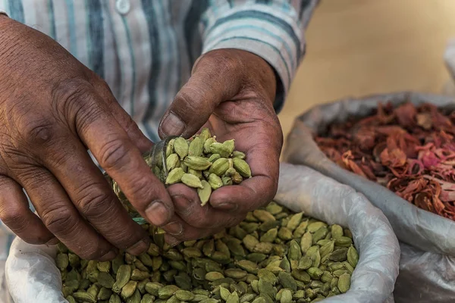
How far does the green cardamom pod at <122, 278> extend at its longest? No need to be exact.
0.02 meters
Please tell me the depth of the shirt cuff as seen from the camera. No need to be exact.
0.66 meters
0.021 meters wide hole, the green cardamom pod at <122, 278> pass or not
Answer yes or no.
Yes
